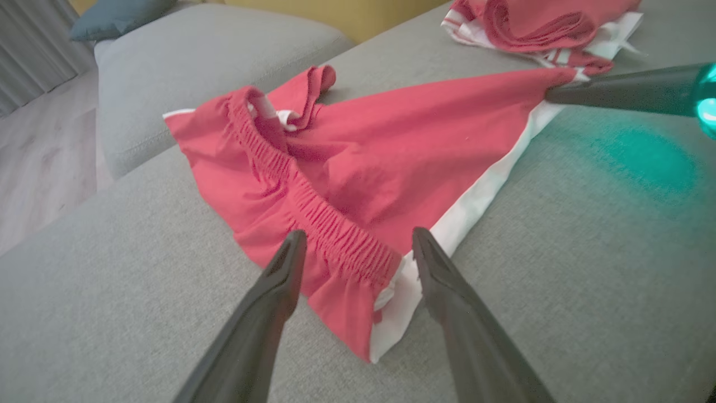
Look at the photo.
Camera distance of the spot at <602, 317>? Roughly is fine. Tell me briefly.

I'd say 14 cm.

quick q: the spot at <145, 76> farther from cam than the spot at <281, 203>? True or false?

True

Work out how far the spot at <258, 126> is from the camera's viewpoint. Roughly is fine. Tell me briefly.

About 20 cm from the camera.

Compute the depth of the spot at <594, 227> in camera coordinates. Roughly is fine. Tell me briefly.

16 cm.

